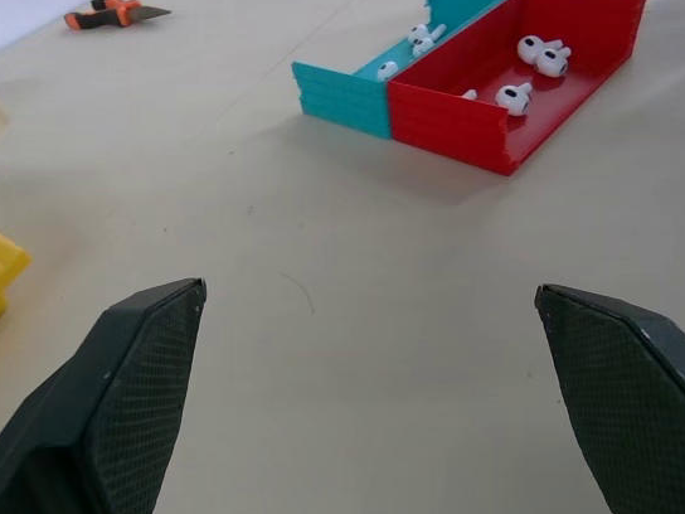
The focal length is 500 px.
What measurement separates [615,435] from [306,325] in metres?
0.153

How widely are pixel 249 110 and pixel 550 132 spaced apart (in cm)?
22.7

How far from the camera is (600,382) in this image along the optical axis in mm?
79

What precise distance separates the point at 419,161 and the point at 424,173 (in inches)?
0.50

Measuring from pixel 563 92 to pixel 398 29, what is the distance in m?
0.189

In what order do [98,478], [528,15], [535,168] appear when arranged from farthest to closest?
[528,15], [535,168], [98,478]

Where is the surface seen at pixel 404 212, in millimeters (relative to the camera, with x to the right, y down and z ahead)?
(32, -24, 260)

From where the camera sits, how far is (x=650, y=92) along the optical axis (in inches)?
11.72

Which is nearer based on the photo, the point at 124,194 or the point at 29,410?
the point at 29,410

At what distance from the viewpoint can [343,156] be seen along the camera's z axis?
12.32 inches

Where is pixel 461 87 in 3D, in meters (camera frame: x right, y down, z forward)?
(0.079, -0.114, 0.330)

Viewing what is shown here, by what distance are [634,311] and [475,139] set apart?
197 mm

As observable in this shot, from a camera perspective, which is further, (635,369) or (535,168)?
(535,168)

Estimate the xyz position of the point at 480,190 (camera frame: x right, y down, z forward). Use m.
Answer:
(0.072, -0.035, 0.259)

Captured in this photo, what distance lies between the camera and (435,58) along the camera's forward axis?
0.307 m

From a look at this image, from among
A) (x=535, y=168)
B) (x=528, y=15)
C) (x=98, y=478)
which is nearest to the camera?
(x=98, y=478)

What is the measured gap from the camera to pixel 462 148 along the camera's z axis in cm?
27.0

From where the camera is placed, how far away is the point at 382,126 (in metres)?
0.309

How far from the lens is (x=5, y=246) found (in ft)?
0.762

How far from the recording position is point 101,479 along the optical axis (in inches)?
2.29

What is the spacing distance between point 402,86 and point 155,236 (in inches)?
6.64

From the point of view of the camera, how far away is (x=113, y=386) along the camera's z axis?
0.203 ft

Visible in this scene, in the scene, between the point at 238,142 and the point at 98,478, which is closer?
the point at 98,478
